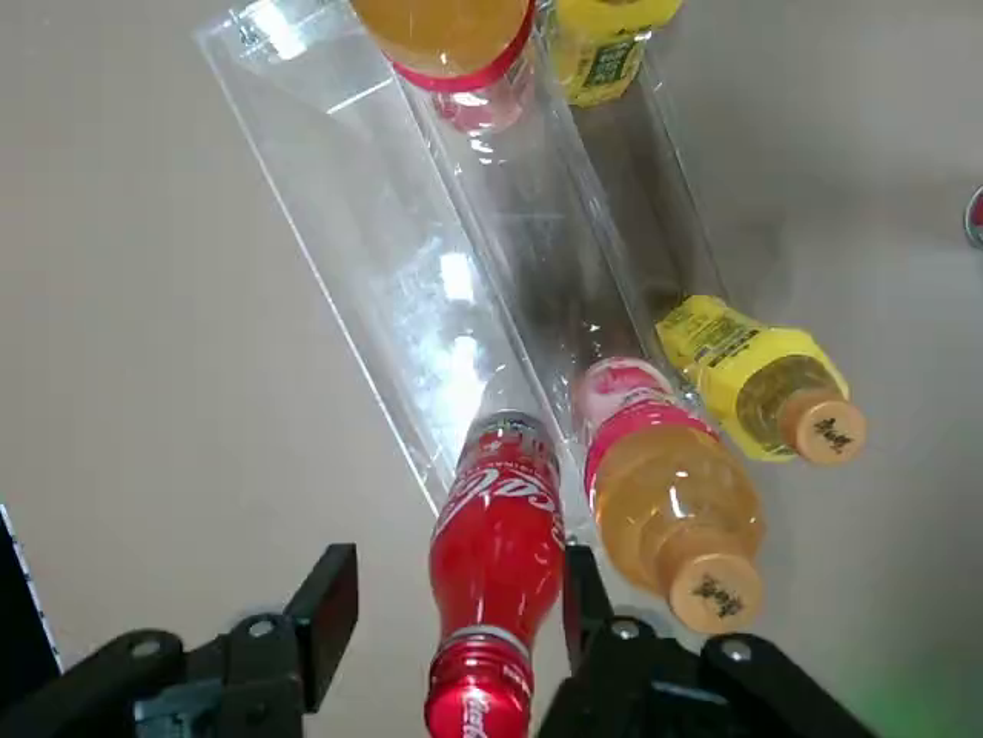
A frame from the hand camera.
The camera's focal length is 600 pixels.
**Question:** If the red cap @ x=479, y=706 were in the middle of the frame, which direction, right or left, would the camera turn to put the pale cap @ x=714, y=591 there instead?
**Answer:** right

**Question:** Tap the red cap @ x=479, y=706 on its side nearest the pale cap @ x=714, y=591. Does it scoot left or right as the camera sees it?
**Answer:** left

